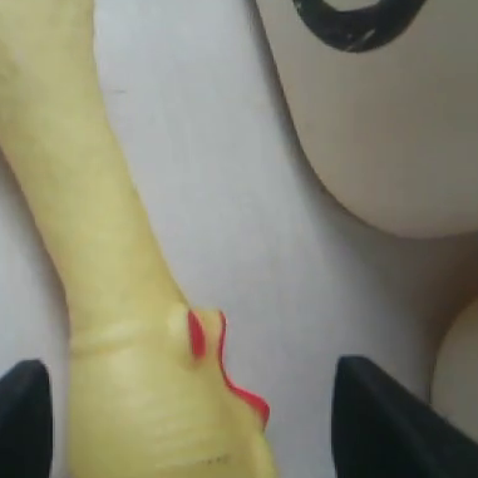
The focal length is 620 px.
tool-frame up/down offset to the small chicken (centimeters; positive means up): -1.7
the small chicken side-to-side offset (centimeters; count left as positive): 0.3
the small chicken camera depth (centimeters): 12.5
